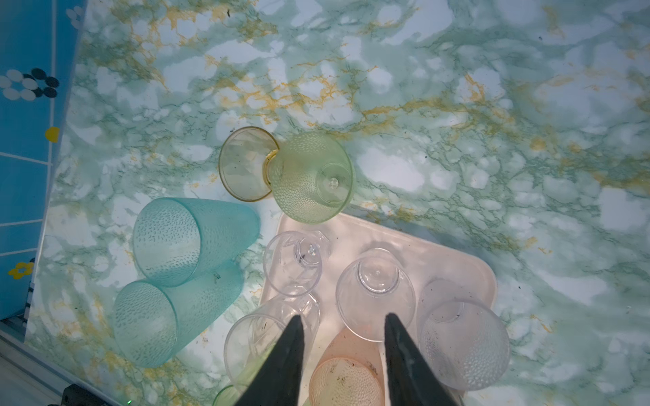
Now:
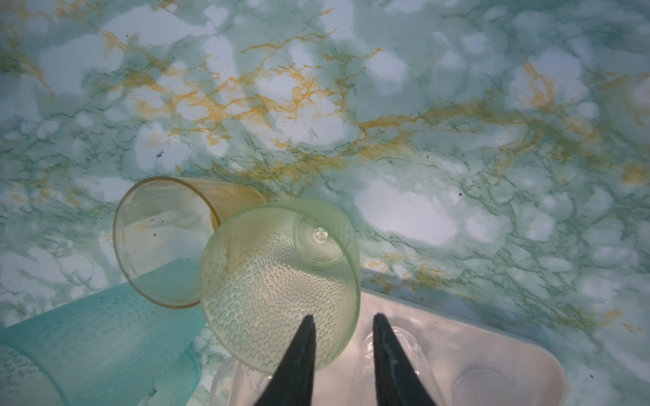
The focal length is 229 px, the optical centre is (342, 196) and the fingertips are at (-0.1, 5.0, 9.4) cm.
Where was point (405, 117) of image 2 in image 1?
[391, 108]
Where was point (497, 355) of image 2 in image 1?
[451, 269]
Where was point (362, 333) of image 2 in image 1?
[358, 252]
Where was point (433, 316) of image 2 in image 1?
[407, 240]
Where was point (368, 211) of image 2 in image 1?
[366, 168]
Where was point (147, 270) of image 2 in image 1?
[233, 183]
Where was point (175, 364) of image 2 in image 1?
[229, 269]
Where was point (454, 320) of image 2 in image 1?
[421, 242]
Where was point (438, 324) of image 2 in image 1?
[411, 246]
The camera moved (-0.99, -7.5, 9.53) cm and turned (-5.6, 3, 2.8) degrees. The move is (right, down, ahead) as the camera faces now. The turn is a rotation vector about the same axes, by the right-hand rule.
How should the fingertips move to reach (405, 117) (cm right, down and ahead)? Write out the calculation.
Match in image 1: (391, 108)
Lens distortion: small, but non-square pixels can throw off triangulation
Depth ≈ 18.1 cm
Right of the camera ≈ 4.9 cm
Down from the camera ≈ -5.9 cm
From the fingertips = (right, down, depth) − fingertips = (4.9, -5.9, 18.1) − (-0.1, 5.0, 9.4) = (5.0, -10.9, 8.7) cm
If I closed now, would that point be between the fingertips? no
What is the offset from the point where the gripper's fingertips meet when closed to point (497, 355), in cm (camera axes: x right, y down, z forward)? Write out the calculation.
Match in image 1: (451, 269)
Lens distortion: small
Without the rotation = (451, 269) rotated by (5.6, -3, -2.8) degrees = (437, 239)
Parallax in y = 239 − 355 = -116 px
Pixels from centre = 239 − 196 = 43 px
Depth = (focal length × move down − pixels from centre × move ahead) / parallax = (229 × (-7.5) − 43 × 9.53) / (-116) = (-1717.5 − 409.79) / (-116) = -2127.29 / (-116) = 18.3 cm
Right of the camera ≈ 12.2 cm
Down from the camera ≈ 11.9 cm
From the fingertips = (right, down, depth) − fingertips = (12.2, 11.9, 18.3) − (-0.1, 5.0, 9.4) = (12.3, 6.9, 8.9) cm
If I closed now, would that point be between the fingertips? no
